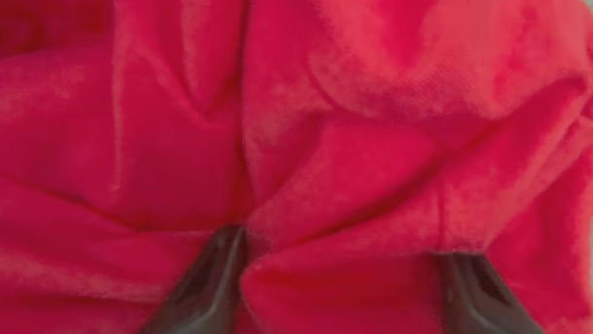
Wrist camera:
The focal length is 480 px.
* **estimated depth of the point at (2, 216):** 92 millimeters.
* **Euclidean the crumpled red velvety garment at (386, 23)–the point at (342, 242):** 37 millimeters.
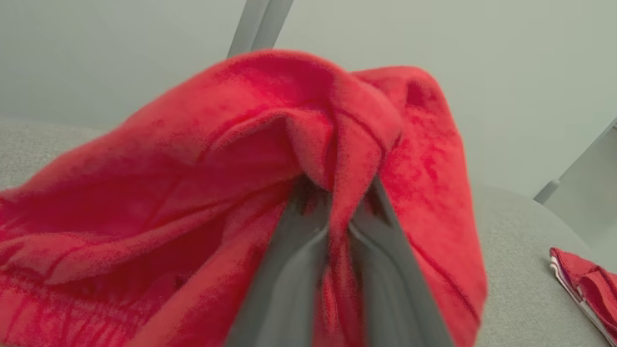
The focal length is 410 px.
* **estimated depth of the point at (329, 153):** 89 millimeters.
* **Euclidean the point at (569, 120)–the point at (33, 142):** 1119 millimeters.
